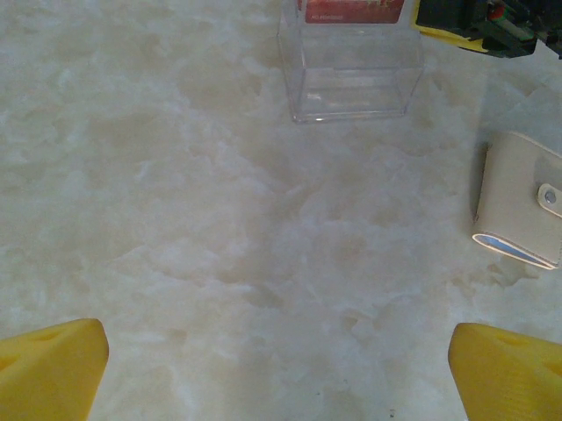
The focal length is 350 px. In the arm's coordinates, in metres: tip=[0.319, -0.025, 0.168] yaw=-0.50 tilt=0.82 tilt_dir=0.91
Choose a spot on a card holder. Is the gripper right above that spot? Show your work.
Card holder: at (518, 206)
Spot straight below the gripper: (240, 339)
Offset right in the image: about 0.220 m
Offset up in the image: about 0.102 m
Image right, in the arm's axes = (cos(yaw), sin(yaw)) = (cos(-0.50), sin(-0.50)) = (0.878, -0.479)
Image up, in the arm's axes = (-sin(yaw), cos(yaw)) = (0.479, 0.878)
Move = offset right * image right + offset up * image up = 0.220 * (0.878, -0.479) + 0.102 * (0.479, 0.878) = (0.242, -0.016) m
Target = tip + move = (0.319, -0.025) + (0.242, -0.016) = (0.561, -0.041) m
Length of the move = sqrt(0.242^2 + (-0.016)^2) = 0.243 m
Lined up (within 0.02 m)? 0.243 >= 0.02, so no
